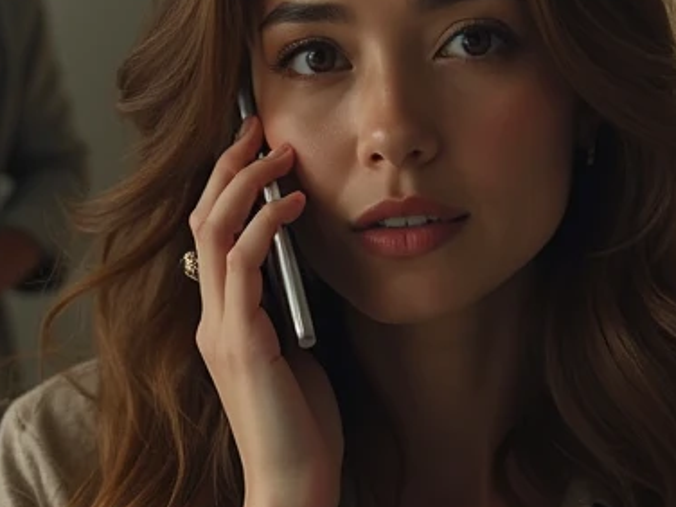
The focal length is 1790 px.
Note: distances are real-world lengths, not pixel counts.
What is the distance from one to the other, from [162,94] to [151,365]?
0.20 m

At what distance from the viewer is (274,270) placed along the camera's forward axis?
1.28 m

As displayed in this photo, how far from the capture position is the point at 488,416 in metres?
1.38

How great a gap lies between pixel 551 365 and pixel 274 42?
32cm

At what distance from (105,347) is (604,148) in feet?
1.32

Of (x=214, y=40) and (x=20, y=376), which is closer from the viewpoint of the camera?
(x=214, y=40)

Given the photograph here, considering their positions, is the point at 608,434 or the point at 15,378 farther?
the point at 15,378

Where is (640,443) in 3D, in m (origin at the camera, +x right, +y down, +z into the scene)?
(0.22, 0.14, 1.30)

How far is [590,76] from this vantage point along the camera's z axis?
1202 millimetres

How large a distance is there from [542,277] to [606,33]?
24 cm

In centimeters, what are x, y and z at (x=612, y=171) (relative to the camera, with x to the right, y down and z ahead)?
(20, -6, 133)

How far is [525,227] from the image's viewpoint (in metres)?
1.23

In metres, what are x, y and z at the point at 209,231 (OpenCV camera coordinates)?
(-0.09, -0.02, 1.23)

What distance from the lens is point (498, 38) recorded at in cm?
121

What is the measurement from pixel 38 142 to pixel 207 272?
5.13 ft

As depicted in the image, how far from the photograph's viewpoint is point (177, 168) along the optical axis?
1.30 metres

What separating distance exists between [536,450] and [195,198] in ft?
1.05

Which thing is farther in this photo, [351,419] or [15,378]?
[15,378]

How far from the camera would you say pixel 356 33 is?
120 cm

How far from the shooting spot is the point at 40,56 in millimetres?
2727

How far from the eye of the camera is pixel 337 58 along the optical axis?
123 cm
